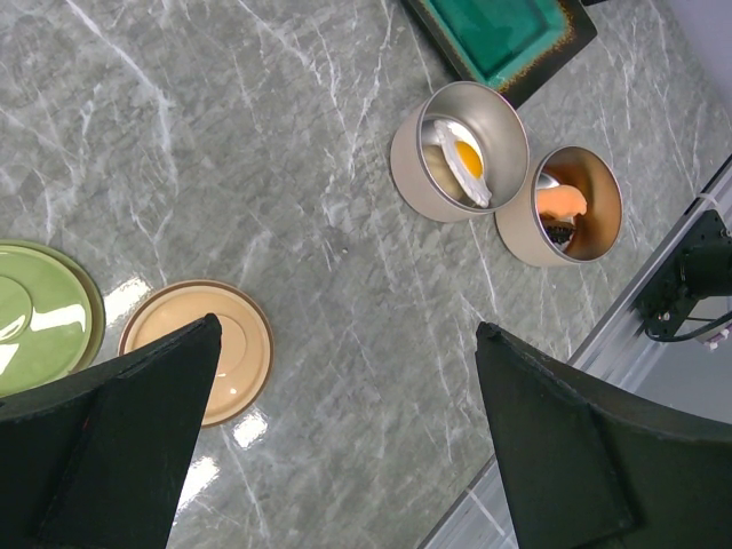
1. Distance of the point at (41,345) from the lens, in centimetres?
30.5 cm
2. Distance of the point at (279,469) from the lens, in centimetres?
36.9 cm
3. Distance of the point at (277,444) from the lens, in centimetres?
37.0 cm
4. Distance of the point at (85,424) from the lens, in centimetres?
7.9 cm
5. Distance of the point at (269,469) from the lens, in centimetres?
36.6 cm
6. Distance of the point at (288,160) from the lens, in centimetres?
38.8 cm
